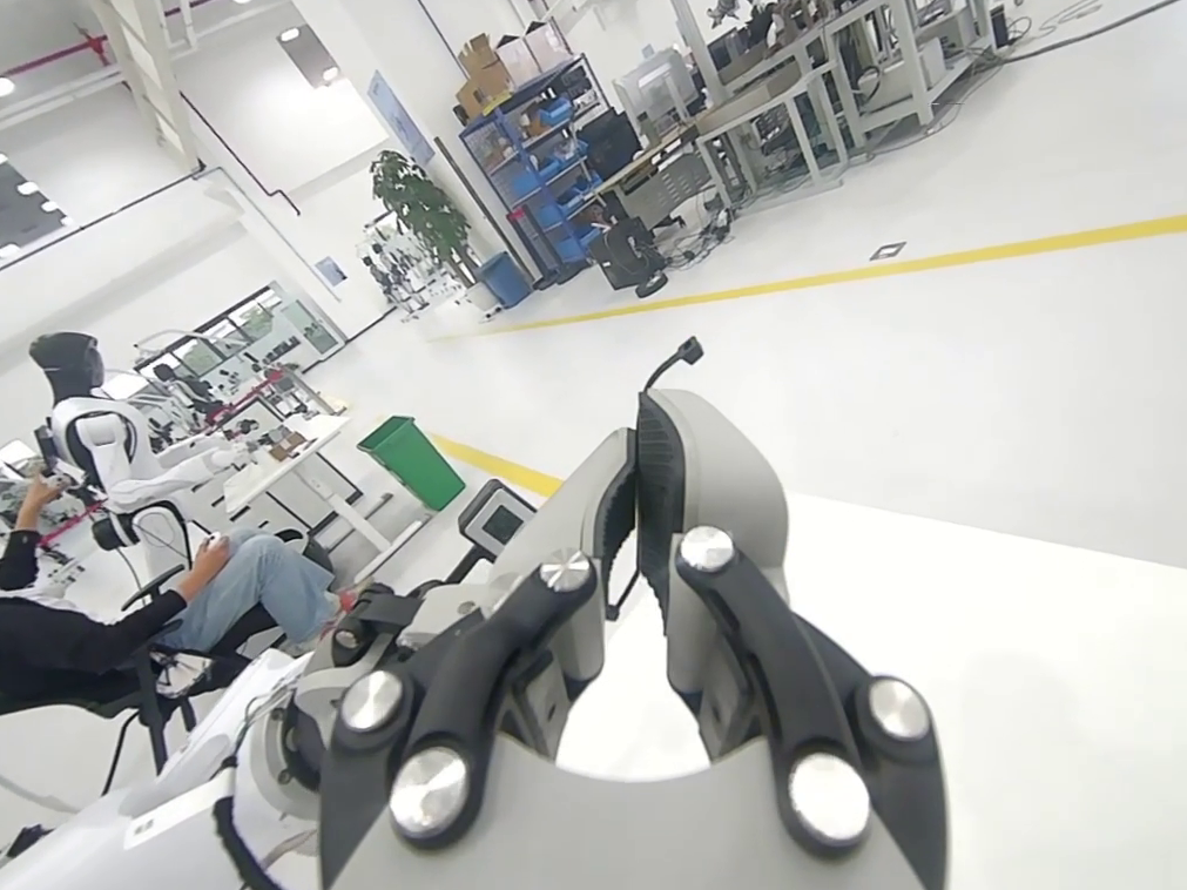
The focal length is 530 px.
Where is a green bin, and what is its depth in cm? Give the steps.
Location: (398, 444)
Edge pixels: (379, 426), (452, 499)
Size in pixels = √((452 - 379)² + (499 - 426)²) = 103 px
Physical size ≈ 49.1 cm
Depth = focal length × physical size / size in pixels = 530 × 49.1 / 103 = 252.7 cm
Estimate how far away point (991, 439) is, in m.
1.287
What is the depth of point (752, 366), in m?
2.176
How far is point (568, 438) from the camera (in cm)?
253.2
